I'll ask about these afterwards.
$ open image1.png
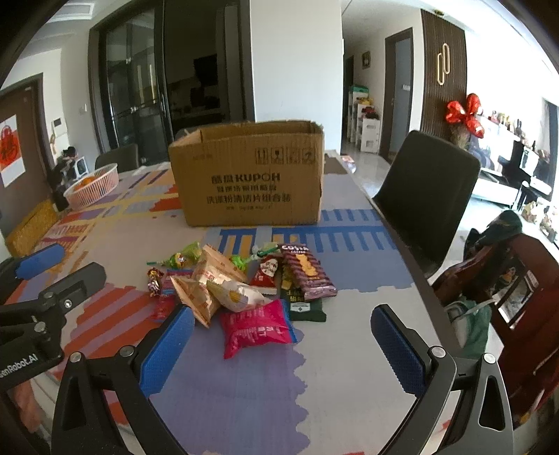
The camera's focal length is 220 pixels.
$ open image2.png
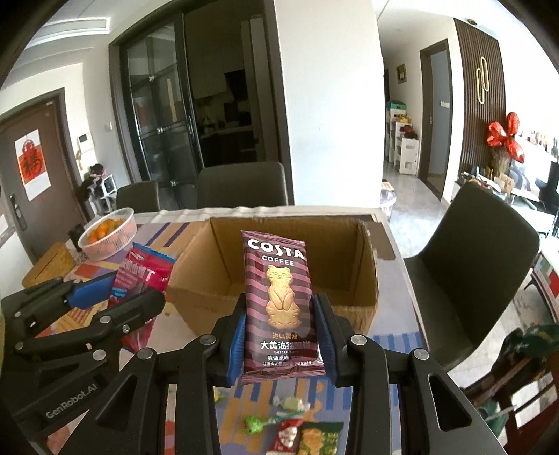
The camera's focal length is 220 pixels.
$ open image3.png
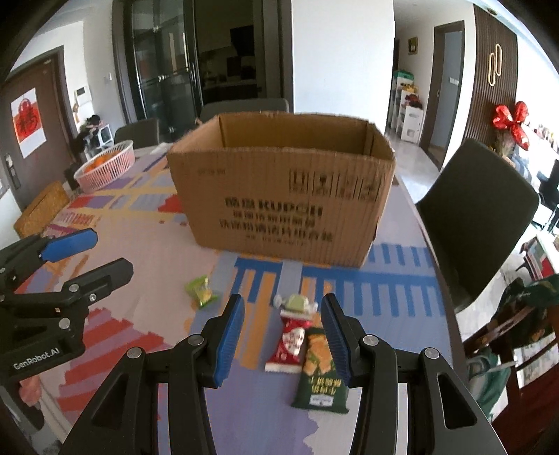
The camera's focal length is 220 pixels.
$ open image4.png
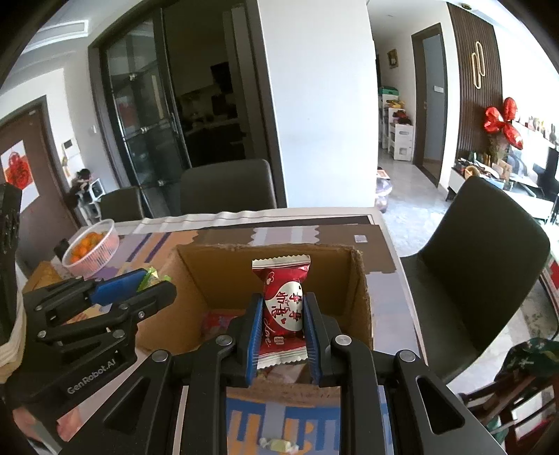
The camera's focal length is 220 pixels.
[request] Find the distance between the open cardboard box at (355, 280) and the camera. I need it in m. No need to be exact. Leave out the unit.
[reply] 0.21
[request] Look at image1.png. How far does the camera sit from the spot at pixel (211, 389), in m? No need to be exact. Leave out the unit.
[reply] 0.16
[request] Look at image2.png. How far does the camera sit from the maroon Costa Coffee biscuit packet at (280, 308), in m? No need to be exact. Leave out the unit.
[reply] 0.11
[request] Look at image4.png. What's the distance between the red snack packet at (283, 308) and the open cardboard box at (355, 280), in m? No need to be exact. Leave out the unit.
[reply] 0.13
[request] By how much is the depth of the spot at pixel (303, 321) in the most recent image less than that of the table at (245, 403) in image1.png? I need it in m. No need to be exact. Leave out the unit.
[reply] 0.05
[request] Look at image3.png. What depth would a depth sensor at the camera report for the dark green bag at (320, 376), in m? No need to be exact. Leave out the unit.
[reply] 0.17
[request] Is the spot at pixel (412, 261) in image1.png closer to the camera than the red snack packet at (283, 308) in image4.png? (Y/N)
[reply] N
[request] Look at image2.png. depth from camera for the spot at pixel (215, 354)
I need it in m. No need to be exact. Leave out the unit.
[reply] 0.07
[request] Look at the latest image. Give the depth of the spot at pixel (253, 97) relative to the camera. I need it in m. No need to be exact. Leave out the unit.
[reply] 1.16
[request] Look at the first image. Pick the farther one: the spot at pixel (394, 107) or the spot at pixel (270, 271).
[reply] spot at pixel (394, 107)
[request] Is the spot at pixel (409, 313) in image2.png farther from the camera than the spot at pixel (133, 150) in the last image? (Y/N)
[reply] N
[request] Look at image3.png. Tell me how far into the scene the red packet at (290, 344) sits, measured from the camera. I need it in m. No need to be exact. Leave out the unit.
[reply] 0.19
